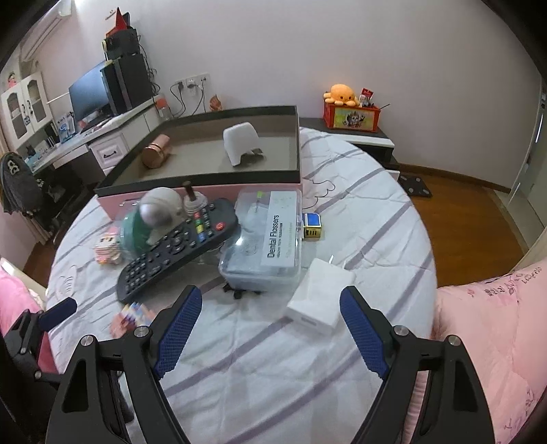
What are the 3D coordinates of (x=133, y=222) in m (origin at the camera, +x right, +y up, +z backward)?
(-0.142, 0.012, -0.187)

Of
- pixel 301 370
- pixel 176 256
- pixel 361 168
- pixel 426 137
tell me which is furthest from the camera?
pixel 426 137

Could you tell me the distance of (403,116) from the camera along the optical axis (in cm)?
113.8

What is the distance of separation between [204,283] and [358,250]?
0.486 ft

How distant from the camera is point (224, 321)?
0.158 m

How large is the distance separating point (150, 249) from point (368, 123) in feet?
4.350

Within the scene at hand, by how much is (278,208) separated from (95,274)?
0.771 feet

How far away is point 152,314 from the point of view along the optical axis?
15.0cm

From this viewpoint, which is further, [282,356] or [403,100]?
[403,100]

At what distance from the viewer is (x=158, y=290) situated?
178 mm

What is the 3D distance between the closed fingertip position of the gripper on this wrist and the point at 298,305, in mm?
28

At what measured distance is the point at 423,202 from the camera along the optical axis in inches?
48.18

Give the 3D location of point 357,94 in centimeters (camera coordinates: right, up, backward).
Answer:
(58.7, 93.5, -109.3)

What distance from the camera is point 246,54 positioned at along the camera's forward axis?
0.946 meters

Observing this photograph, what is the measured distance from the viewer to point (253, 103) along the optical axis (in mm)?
1216

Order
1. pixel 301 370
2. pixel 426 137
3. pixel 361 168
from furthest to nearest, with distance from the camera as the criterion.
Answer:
1. pixel 426 137
2. pixel 361 168
3. pixel 301 370

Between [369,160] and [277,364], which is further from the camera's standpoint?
[369,160]

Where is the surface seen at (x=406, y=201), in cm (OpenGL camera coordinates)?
(18.1, 4.3, -23.4)

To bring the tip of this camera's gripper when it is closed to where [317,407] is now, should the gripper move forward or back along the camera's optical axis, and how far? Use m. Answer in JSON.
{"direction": "back", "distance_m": 0.023}

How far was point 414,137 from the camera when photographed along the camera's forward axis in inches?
48.85

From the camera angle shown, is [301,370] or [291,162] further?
[291,162]

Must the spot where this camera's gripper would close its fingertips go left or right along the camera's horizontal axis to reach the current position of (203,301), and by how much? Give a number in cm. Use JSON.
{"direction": "left", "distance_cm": 5.9}

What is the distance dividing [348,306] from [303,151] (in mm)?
278

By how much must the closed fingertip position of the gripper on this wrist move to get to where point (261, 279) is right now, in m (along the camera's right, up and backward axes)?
(-0.007, 0.004, -0.019)

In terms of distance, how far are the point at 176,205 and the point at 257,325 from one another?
0.425 ft

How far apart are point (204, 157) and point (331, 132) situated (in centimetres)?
99.9

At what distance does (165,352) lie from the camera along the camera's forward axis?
0.066 meters
